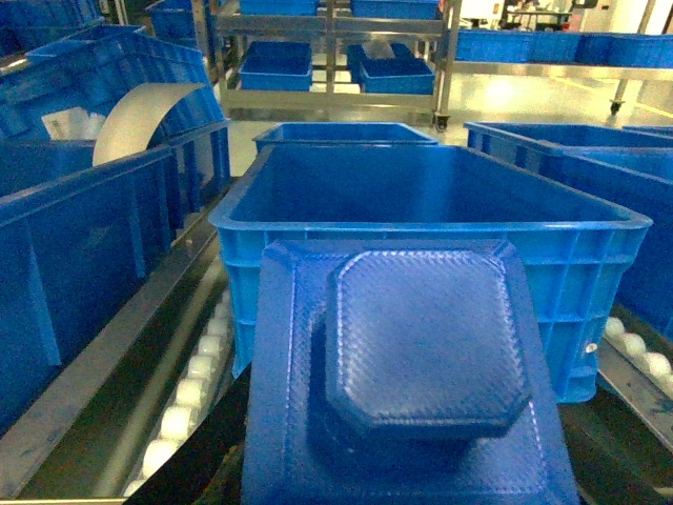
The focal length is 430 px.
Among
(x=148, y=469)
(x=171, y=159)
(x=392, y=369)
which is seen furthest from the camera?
(x=171, y=159)

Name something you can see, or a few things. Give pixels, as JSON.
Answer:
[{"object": "blue crate", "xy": [421, 223]}]

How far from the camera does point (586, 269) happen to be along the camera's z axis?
31.0 centimetres

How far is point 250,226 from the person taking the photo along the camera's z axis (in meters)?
0.278

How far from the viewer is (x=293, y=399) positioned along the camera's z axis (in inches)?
2.43

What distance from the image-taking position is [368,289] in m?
0.061

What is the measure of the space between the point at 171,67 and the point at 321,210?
0.398 meters

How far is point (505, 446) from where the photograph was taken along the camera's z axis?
62 millimetres

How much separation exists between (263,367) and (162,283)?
1.665 feet

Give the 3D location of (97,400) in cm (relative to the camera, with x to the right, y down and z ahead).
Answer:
(-19.8, 10.9, 33.8)

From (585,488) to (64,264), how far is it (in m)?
0.436

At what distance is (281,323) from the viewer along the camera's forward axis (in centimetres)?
6.4

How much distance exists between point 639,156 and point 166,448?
0.749 metres

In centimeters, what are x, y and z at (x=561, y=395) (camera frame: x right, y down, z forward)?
(18.3, 11.2, 35.8)

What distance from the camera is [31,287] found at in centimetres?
34.4

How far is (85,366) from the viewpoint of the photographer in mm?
367

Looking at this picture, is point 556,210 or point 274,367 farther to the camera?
point 556,210

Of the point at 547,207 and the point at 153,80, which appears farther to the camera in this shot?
the point at 153,80
